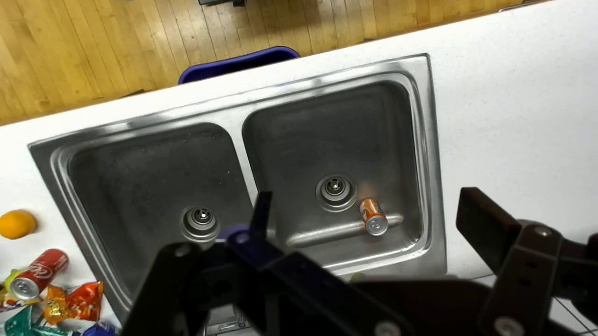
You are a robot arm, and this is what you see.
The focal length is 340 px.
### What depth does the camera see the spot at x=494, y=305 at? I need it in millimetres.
75 millimetres

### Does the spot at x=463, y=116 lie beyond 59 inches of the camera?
No

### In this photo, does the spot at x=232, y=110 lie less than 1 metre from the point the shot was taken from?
Yes

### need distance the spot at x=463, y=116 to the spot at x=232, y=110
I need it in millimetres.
483 millimetres

